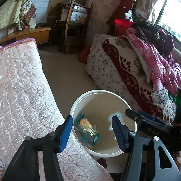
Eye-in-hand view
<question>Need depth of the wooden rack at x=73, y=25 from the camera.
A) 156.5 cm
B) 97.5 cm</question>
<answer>B</answer>
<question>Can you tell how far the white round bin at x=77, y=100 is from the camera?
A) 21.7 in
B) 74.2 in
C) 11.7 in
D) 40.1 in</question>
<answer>C</answer>
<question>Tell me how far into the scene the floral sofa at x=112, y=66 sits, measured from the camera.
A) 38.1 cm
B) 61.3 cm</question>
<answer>B</answer>
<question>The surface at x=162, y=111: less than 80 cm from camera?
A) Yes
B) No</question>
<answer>A</answer>
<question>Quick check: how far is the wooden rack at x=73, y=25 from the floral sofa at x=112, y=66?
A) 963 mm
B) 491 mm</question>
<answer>A</answer>
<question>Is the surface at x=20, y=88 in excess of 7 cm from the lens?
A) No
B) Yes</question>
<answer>B</answer>
